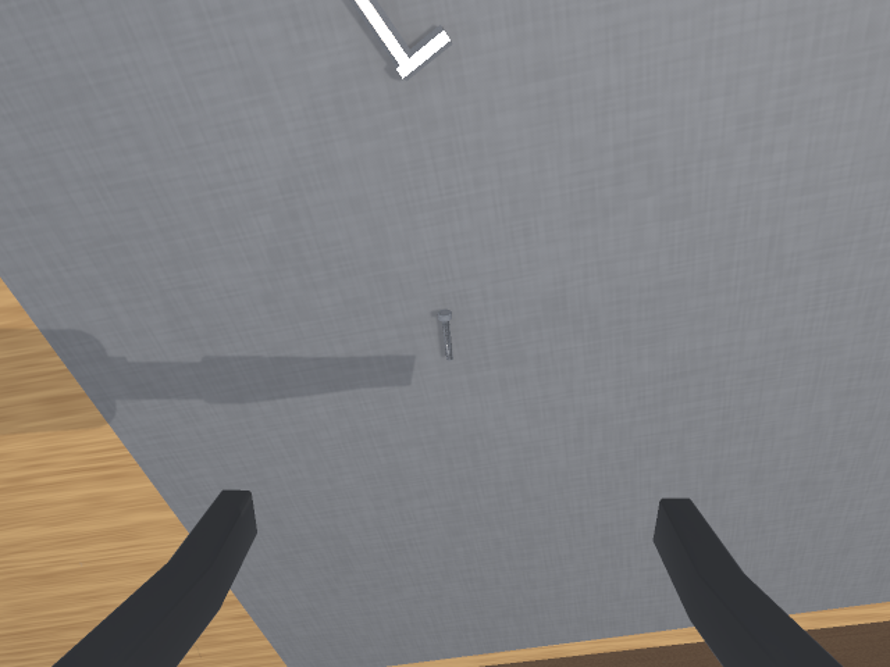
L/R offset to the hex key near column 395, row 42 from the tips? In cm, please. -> Left 1.9 cm
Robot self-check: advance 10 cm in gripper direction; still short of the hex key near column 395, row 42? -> No
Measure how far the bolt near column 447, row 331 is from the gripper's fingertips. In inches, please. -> About 3.7 in
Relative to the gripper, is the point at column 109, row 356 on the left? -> Yes
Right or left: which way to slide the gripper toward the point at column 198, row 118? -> Left
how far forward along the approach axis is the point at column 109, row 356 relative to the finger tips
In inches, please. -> About 3.6 in
